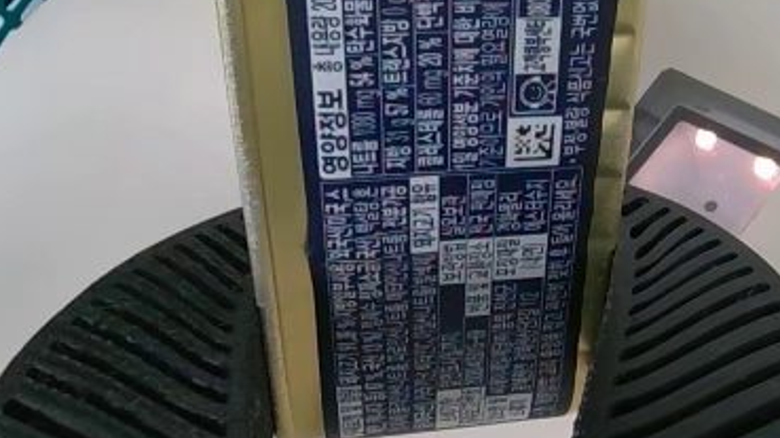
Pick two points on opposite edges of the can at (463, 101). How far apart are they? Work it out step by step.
Actual size ≈ 4.4 cm
Endpoints: (233, 123), (635, 86)
Size in the image = √((635 - 233)² + (123 - 86)²) = 404 px
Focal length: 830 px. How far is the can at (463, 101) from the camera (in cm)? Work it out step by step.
Depth = focal length · actual size / size in the image = 830 · 4.4 / 404 = 9.0 cm
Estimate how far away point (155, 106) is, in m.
0.411
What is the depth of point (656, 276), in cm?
10.1
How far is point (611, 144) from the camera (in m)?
0.097
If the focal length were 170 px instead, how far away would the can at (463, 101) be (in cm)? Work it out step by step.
Depth = focal length · actual size / size in the image = 170 · 4.4 / 404 = 1.9 cm
